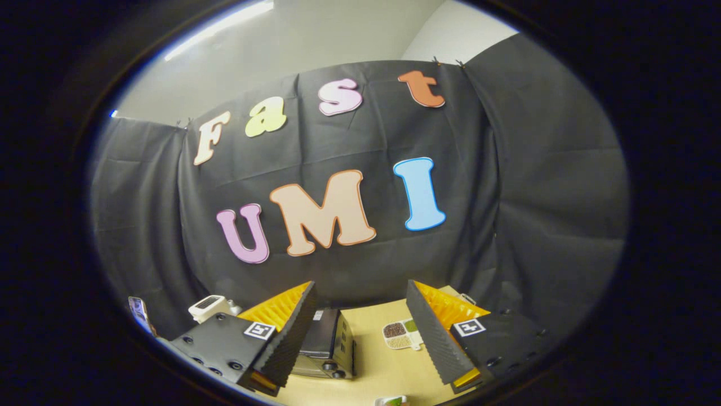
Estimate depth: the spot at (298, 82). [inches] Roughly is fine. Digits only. 25
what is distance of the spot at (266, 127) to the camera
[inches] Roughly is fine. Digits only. 25
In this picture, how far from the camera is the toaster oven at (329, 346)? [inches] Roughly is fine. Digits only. 11
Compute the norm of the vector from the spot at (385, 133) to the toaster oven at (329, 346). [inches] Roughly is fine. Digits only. 30
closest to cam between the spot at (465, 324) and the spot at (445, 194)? spot at (465, 324)
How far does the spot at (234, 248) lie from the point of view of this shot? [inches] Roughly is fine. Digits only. 27
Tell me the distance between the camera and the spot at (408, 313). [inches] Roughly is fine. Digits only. 23
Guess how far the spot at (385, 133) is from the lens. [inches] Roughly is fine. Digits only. 26
